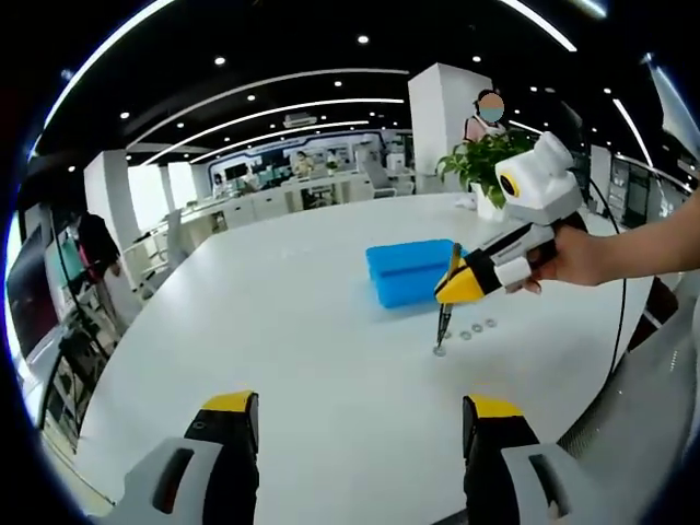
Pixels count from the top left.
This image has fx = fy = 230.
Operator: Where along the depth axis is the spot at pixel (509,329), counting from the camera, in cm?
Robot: 26.8 cm
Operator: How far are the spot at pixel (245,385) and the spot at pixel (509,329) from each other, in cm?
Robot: 35.0 cm
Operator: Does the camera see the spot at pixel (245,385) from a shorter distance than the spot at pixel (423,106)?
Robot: yes
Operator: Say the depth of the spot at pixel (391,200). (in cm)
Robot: 103.3 cm
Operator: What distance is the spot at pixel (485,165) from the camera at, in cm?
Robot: 57.6 cm
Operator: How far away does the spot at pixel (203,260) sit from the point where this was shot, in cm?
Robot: 63.6 cm
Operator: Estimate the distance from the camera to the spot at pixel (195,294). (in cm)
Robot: 44.3 cm
